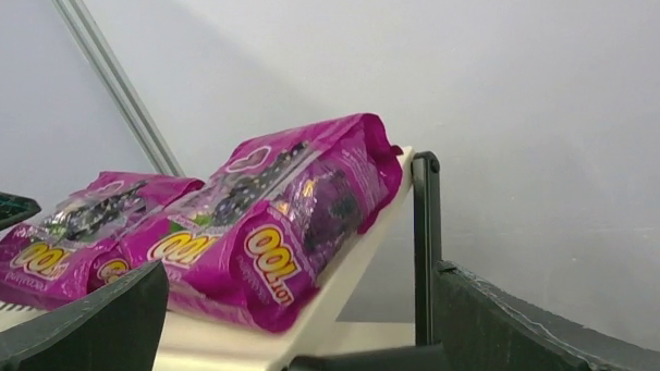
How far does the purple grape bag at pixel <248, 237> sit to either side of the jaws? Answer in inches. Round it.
left by 1 inch
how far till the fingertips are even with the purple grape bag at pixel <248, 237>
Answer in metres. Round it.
0.06 metres
